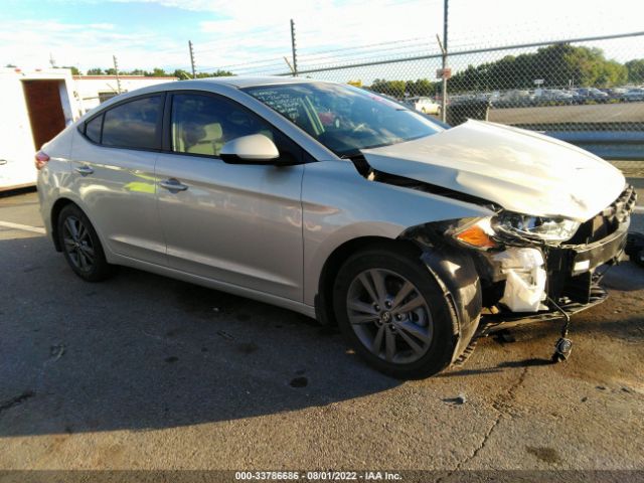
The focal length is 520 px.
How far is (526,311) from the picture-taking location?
2.80 metres

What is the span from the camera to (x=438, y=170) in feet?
9.14

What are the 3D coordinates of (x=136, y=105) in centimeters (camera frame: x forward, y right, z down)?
(413, -147, -108)

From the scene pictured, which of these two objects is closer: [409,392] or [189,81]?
[409,392]

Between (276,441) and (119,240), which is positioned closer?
(276,441)

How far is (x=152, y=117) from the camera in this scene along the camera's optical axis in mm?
3953

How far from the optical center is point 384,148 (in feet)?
10.5

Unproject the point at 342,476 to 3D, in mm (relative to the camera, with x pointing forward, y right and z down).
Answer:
(2275, 90, 1025)

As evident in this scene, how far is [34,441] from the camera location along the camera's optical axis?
2.64 metres

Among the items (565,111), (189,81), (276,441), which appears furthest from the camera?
(565,111)

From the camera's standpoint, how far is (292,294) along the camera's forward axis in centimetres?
324

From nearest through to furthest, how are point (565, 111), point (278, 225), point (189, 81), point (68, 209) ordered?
point (278, 225)
point (189, 81)
point (68, 209)
point (565, 111)

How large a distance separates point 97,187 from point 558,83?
6.41m

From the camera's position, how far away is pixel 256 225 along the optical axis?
10.6ft

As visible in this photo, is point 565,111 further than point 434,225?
Yes

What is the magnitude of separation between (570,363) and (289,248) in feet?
5.73

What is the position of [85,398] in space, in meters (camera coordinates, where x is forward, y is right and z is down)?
(2.97, -1.35, 0.90)

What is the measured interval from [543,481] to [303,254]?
65.2 inches

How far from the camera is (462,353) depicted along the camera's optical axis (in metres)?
2.88

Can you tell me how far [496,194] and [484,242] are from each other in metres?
0.25

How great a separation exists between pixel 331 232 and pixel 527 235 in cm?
102

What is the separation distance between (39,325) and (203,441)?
84.7 inches

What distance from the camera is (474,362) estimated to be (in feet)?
10.0
